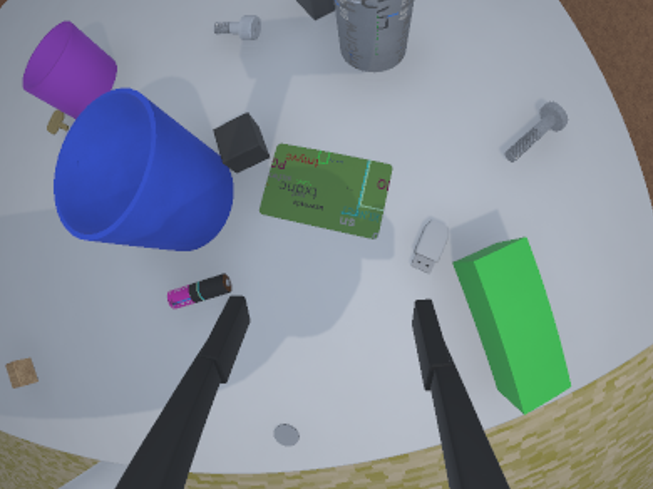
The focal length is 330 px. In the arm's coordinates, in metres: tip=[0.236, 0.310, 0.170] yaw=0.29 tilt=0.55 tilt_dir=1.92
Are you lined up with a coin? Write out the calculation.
Coin: at (287, 434)
Spot straight below the gripper: (347, 291)
Offset right in the image ≈ -0.044 m
Offset up in the image ≈ -0.111 m
Image right, in the arm's axes = (cos(yaw), sin(yaw)) = (cos(0.29), sin(0.29)) = (0.958, 0.286)
Image up, in the arm's axes = (-sin(yaw), cos(yaw)) = (-0.286, 0.958)
Move = offset right × image right + offset up × image up = -0.044 × (0.958, 0.286) + (-0.111) × (-0.286, 0.958) = (-0.010, -0.119) m
Target = tip + move = (0.236, 0.310) + (-0.010, -0.119) = (0.226, 0.191) m
Distance to move = √((-0.010)² + (-0.119)²) = 0.119 m
Lined up (within 0.02 m)? 0.119 ≥ 0.02, so no
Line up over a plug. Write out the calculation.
Plug: at (431, 247)
Spot straight below the gripper: (347, 291)
Offset right in the image ≈ 0.055 m
Offset up in the image ≈ 0.030 m
Image right, in the arm's axes = (cos(yaw), sin(yaw)) = (cos(0.29), sin(0.29)) = (0.958, 0.286)
Image up, in the arm's axes = (-sin(yaw), cos(yaw)) = (-0.286, 0.958)
Move = offset right × image right + offset up × image up = 0.055 × (0.958, 0.286) + 0.030 × (-0.286, 0.958) = (0.044, 0.044) m
Target = tip + move = (0.236, 0.310) + (0.044, 0.044) = (0.280, 0.354) m
Distance to move = √(0.044² + 0.044²) = 0.062 m
Lined up already (within 0.02 m)? 0.062 ≥ 0.02, so no
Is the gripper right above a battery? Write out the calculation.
Battery: at (200, 292)
Spot straight below the gripper: (347, 291)
Offset right in the image ≈ -0.102 m
Offset up in the image ≈ -0.005 m
Image right, in the arm's axes = (cos(yaw), sin(yaw)) = (cos(0.29), sin(0.29)) = (0.958, 0.286)
Image up, in the arm's axes = (-sin(yaw), cos(yaw)) = (-0.286, 0.958)
Move = offset right × image right + offset up × image up = -0.102 × (0.958, 0.286) + (-0.005) × (-0.286, 0.958) = (-0.096, -0.034) m
Target = tip + move = (0.236, 0.310) + (-0.096, -0.034) = (0.140, 0.276) m
Distance to move = √((-0.096)² + (-0.034)²) = 0.102 m
Lined up (within 0.02 m)? 0.102 ≥ 0.02, so no
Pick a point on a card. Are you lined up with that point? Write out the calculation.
Card: at (327, 190)
Spot straight below the gripper: (347, 291)
Offset right in the image ≈ -0.015 m
Offset up in the image ≈ 0.069 m
Image right, in the arm's axes = (cos(yaw), sin(yaw)) = (cos(0.29), sin(0.29)) = (0.958, 0.286)
Image up, in the arm's axes = (-sin(yaw), cos(yaw)) = (-0.286, 0.958)
Move = offset right × image right + offset up × image up = -0.015 × (0.958, 0.286) + 0.069 × (-0.286, 0.958) = (-0.034, 0.062) m
Target = tip + move = (0.236, 0.310) + (-0.034, 0.062) = (0.202, 0.372) m
Distance to move = √((-0.034)² + 0.062²) = 0.071 m
Lined up (within 0.02 m)? 0.071 ≥ 0.02, so no
